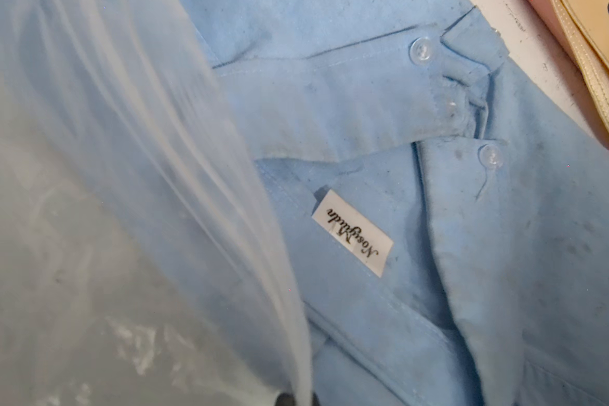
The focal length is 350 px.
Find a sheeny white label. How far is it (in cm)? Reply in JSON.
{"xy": [359, 235], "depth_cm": 14.1}
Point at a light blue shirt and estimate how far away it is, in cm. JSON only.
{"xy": [487, 356], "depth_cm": 13.5}
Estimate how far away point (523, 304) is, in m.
0.150
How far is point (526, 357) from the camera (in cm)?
14.7
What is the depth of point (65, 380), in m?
0.114
